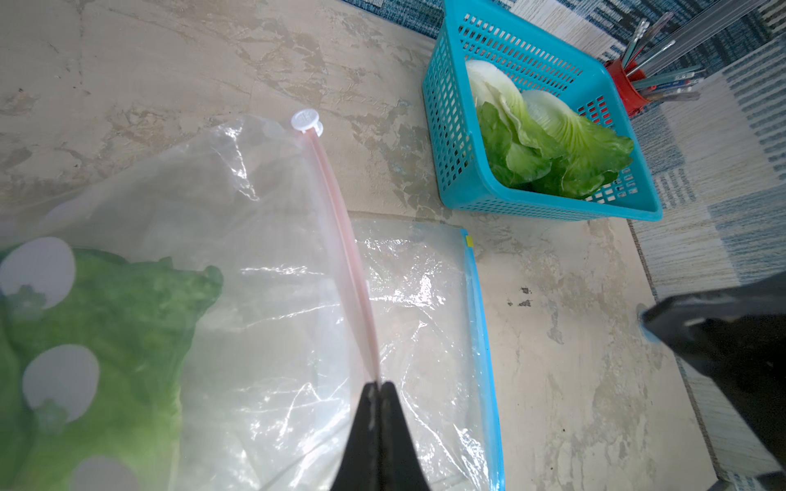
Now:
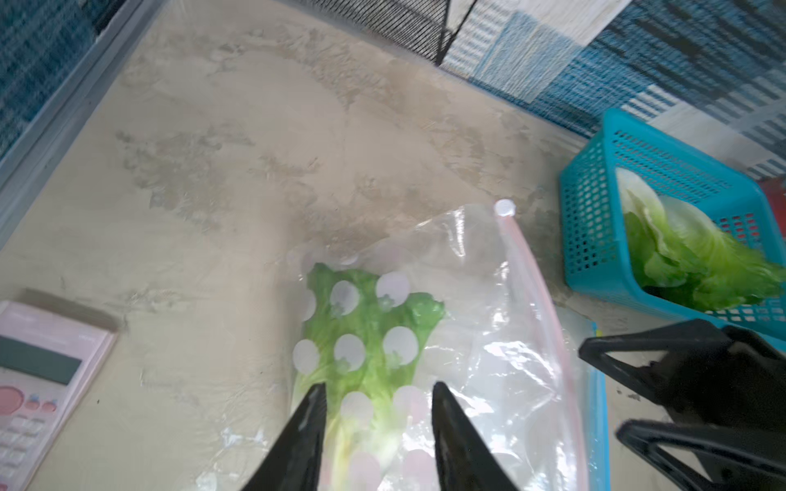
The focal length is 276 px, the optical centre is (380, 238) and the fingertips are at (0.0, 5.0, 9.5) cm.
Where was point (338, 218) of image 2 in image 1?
[80, 178]
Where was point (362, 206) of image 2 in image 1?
[128, 153]
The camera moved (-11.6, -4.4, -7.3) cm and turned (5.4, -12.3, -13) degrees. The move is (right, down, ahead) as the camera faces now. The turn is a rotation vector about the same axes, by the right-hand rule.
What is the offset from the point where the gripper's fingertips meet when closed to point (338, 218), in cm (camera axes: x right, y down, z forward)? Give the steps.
In image 1: (80, 178)
Lens distortion: small
With the camera's turn undone = (80, 178) rotated by (-5.4, 12.3, 13) degrees = (204, 165)
Parallax in x = 204 - 338 = -134 px
Pixels from centre = 204 - 380 = -176 px
Depth = (focal length * move right - pixels from centre * move ahead) / parallax = (276 * (-11.6) - (-176) * (-7.3)) / (-134) = (-3201.6 - 1284.8) / (-134) = -4486.4 / (-134) = 33.5 cm
Right of the camera = (x - centre x) * depth / focal length = (338 - 380) * 33.5 / 276 = -5.1 cm
Down from the camera = (y - centre y) * depth / focal length = (218 - 238) * 33.5 / 276 = -2.4 cm
From the fingertips = (right, down, depth) - fingertips = (-5.1, -2.4, 33.5) - (0.0, 5.0, 9.5) = (-5.1, -7.4, 24.0) cm
If I closed now, would that point be between the fingertips? no
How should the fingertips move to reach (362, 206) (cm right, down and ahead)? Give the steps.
In image 1: (128, 153)
Lens distortion: small
With the camera's turn undone = (128, 153) rotated by (-5.4, 12.3, 13) degrees = (242, 151)
Parallax in x = 242 - 362 = -120 px
Pixels from centre = 242 - 380 = -138 px
Depth = (focal length * move right - pixels from centre * move ahead) / parallax = (276 * (-11.6) - (-138) * (-7.3)) / (-120) = (-3201.6 - 1007.4) / (-120) = -4209 / (-120) = 35.1 cm
Right of the camera ≈ -2.3 cm
Down from the camera ≈ -3.9 cm
From the fingertips = (right, down, depth) - fingertips = (-2.3, -3.9, 35.1) - (0.0, 5.0, 9.5) = (-2.3, -8.9, 25.6) cm
If I closed now, would that point be between the fingertips? no
